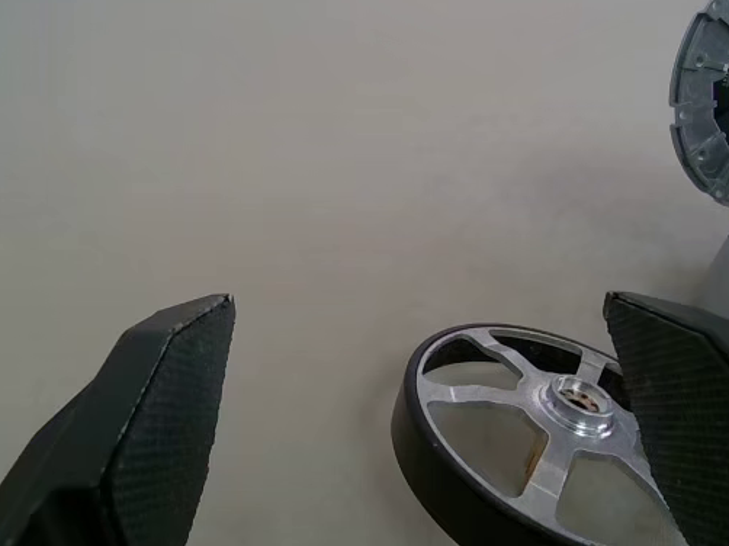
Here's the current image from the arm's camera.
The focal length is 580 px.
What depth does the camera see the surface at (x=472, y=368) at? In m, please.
approx. 0.165 metres
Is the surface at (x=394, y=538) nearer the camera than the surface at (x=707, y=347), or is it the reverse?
the surface at (x=707, y=347)
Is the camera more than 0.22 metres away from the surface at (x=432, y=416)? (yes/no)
no
